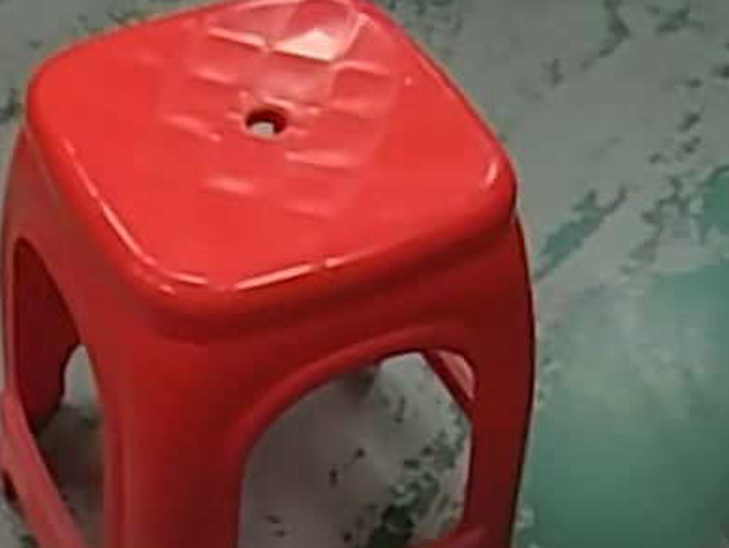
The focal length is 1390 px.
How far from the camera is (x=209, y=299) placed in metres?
0.806

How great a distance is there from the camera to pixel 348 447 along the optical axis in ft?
4.152

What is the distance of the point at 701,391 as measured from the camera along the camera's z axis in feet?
4.596

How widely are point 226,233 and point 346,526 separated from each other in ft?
1.552

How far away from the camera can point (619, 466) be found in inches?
52.86

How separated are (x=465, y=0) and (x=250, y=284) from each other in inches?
38.89

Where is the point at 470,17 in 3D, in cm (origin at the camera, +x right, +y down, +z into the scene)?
(12.4, -30.2, 168.3)

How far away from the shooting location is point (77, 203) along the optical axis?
0.842m

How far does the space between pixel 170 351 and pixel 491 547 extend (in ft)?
1.233

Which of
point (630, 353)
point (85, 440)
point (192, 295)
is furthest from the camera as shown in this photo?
point (630, 353)

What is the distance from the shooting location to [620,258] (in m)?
1.479

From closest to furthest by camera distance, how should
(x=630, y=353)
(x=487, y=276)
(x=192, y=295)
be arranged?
1. (x=192, y=295)
2. (x=487, y=276)
3. (x=630, y=353)

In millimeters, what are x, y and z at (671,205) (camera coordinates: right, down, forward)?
(335, -74, 1558)

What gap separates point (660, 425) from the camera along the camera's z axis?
4.510 ft

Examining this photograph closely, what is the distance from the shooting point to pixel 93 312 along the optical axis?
87.2cm

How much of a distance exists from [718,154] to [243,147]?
2.918 feet

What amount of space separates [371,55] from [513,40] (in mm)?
749

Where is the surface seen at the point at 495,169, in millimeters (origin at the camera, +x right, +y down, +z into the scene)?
(84, -67, 911)

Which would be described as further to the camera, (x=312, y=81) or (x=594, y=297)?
(x=594, y=297)

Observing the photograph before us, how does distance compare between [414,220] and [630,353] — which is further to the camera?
[630,353]

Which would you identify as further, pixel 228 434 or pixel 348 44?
pixel 348 44

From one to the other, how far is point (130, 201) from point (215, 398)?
128 millimetres

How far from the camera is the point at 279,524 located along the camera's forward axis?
1.209 meters
